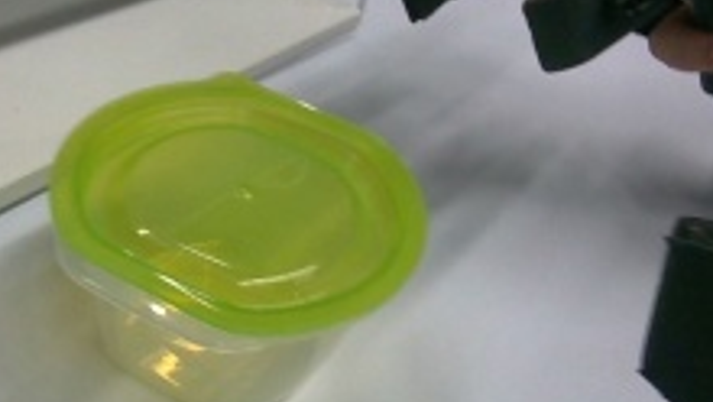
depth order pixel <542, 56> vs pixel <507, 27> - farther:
pixel <507, 27>
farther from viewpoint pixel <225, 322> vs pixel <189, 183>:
pixel <189, 183>
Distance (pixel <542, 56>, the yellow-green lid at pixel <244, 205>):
3.8 inches
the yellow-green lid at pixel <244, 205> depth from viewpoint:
7.8 inches
